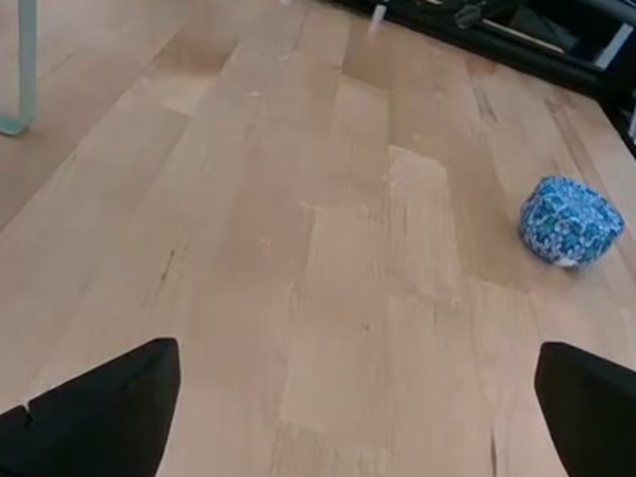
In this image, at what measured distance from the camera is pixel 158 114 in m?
0.369

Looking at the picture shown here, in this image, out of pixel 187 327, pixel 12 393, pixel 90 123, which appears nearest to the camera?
pixel 12 393

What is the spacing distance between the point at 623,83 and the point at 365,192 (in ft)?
1.701

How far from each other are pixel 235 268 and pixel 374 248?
0.093 meters

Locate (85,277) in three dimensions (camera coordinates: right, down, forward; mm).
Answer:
(-105, 18, 248)

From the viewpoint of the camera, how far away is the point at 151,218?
0.955 feet

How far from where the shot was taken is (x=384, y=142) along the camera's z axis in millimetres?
446

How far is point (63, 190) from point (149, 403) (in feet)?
0.746

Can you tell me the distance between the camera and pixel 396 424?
0.245 meters

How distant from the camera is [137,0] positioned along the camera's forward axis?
0.498m

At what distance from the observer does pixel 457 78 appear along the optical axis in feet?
2.026

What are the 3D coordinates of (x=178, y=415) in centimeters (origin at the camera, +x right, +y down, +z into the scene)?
(-5.4, 6.9, 21.3)

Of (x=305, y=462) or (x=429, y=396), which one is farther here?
(x=429, y=396)

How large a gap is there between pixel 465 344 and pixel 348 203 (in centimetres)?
11.9

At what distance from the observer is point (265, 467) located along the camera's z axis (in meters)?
0.208

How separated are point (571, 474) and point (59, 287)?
214 millimetres

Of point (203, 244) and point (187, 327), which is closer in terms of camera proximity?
point (187, 327)

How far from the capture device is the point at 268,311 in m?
0.270

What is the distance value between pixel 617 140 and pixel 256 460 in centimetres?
60.4

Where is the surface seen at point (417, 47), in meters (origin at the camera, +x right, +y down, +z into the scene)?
(0.113, -0.218, 0.655)

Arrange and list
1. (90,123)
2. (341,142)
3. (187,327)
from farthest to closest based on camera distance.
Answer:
1. (341,142)
2. (90,123)
3. (187,327)

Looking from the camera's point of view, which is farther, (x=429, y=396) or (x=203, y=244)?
(x=203, y=244)

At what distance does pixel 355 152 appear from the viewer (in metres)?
0.418
